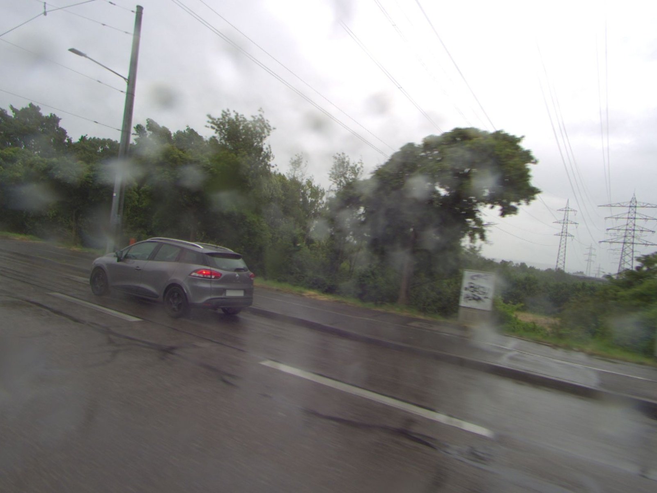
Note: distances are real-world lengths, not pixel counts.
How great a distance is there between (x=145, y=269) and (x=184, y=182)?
7330mm

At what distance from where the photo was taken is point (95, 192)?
2000cm

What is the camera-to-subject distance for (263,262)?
743 inches

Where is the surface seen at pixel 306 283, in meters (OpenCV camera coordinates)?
(-0.87, 1.45, 16.39)

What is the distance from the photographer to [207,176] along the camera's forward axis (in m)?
14.6

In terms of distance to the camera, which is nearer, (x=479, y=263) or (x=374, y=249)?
(x=374, y=249)

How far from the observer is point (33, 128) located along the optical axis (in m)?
40.4

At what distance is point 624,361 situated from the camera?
8.47 meters

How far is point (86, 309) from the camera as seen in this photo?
7.42 metres

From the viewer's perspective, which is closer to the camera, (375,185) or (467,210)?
(467,210)

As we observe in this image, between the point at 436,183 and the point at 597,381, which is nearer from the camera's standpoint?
the point at 597,381

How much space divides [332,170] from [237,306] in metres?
15.2

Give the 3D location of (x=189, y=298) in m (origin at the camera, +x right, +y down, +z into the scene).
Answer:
(-2.61, 0.93, 7.55)

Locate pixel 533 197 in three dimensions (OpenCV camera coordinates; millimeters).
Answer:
(5163, -1188, 10292)

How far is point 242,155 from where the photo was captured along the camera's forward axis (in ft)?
59.9

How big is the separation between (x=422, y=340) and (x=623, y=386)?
3.29 m

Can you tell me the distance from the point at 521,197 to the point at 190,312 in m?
8.22

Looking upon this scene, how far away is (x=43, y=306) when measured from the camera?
23.3 ft

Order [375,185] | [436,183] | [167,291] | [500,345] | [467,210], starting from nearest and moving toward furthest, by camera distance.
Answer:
[167,291] → [500,345] → [436,183] → [467,210] → [375,185]

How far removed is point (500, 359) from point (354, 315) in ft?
12.7

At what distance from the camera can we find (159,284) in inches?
314

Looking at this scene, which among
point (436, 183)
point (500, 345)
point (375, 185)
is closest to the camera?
point (500, 345)

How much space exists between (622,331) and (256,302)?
449 inches
